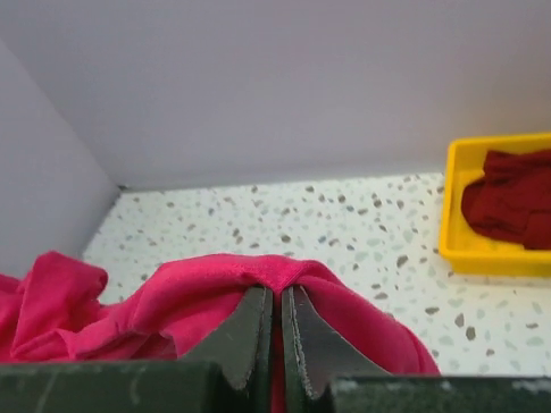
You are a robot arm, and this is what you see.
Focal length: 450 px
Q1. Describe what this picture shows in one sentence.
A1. A dark gripper pinches a bright pinkish-red cloth above a white speckled surface, with a yellow container holding dark red fabric at the right and plain grey walls behind.

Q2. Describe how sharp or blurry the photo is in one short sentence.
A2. The photo is somewhat soft and slightly blurry overall.

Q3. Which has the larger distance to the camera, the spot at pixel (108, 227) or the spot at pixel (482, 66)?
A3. The spot at pixel (108, 227) is the more distant one.

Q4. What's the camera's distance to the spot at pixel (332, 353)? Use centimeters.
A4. The spot at pixel (332, 353) sits about 8.2 centimeters away.

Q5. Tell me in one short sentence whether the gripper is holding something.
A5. Yes, the gripper is holding a piece of fabric.

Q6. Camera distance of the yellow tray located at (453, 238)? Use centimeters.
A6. Looks like 67.0 centimeters.

